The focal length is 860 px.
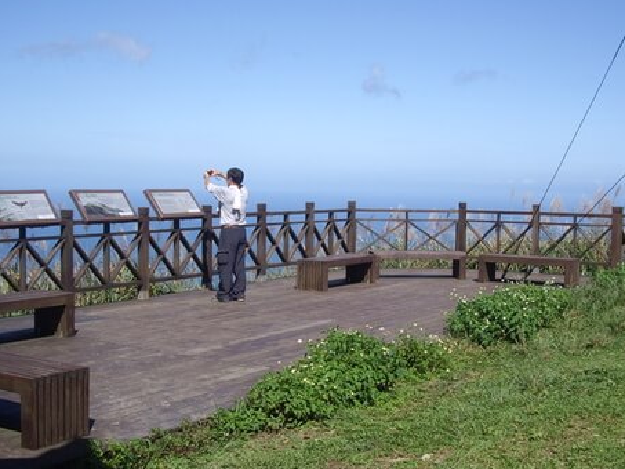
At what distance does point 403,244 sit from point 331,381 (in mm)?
11045

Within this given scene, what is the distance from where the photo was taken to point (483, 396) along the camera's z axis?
21.3 ft

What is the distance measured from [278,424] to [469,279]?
9482mm

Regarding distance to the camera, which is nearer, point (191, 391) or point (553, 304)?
point (191, 391)

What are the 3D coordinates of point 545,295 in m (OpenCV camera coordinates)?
(2.63, 0.69, 9.63)

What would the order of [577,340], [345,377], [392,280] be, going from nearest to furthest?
[345,377] → [577,340] → [392,280]

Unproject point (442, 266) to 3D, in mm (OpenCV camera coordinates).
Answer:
(2571, 643, 17003)

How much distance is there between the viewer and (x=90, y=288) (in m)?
11.2

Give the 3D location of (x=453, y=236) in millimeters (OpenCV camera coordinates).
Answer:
(2861, 43, 17440)

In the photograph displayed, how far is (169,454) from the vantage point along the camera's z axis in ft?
17.9

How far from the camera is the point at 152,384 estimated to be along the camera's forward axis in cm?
707

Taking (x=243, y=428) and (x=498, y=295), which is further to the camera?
(x=498, y=295)

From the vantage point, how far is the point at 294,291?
12877 millimetres

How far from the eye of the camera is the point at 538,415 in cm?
585

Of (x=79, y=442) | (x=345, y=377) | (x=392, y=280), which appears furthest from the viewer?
(x=392, y=280)

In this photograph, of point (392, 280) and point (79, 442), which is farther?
point (392, 280)

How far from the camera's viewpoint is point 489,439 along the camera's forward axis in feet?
18.0

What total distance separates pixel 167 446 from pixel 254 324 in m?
4.41

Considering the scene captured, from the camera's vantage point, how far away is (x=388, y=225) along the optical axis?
17.2 meters

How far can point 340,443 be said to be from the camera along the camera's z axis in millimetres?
5625

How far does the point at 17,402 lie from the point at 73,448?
1.45m

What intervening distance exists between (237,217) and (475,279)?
510 cm

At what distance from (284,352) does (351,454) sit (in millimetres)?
3003
